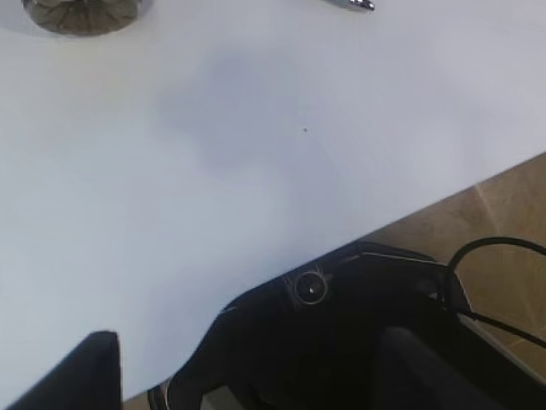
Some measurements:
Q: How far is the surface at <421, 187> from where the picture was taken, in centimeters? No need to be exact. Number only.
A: 37
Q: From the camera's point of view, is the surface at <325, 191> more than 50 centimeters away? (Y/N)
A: N
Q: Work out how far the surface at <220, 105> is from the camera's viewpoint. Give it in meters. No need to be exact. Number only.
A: 0.34
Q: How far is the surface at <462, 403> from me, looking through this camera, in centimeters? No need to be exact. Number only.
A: 9
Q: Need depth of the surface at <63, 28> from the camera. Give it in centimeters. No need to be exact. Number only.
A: 31
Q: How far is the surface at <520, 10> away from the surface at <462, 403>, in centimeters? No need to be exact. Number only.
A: 36
